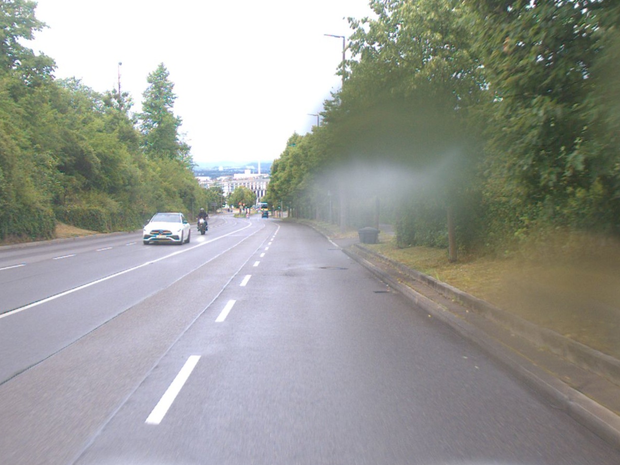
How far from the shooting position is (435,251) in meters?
24.1

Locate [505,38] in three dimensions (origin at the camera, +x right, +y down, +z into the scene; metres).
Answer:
(2.18, -2.07, 9.44)

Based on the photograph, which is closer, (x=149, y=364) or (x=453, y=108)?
(x=149, y=364)

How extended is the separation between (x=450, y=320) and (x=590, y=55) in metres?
4.83

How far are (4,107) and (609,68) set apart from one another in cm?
3404

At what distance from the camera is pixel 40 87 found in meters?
45.5

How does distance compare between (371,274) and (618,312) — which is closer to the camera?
(618,312)

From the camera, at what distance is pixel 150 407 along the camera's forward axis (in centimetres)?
677

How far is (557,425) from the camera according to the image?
21.3 feet

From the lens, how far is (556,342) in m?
8.90

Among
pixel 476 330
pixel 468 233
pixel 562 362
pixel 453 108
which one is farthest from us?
pixel 468 233

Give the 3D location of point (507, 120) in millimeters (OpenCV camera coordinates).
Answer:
(2133, -1154, 9157)

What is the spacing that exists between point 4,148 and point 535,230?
2370 cm

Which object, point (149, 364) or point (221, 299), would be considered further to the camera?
point (221, 299)

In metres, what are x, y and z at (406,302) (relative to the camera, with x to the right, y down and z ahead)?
(1.73, 1.19, 15.18)

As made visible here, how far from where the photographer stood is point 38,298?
49.7 ft

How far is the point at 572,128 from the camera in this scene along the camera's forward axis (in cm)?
897

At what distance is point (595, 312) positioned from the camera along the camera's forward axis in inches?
393

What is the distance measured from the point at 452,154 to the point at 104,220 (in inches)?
1460

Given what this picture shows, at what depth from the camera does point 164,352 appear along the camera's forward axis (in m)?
9.54

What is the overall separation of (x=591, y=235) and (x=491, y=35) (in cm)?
419

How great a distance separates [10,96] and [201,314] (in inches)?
1276

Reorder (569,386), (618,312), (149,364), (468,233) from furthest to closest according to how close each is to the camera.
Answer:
(468,233) > (618,312) > (149,364) > (569,386)
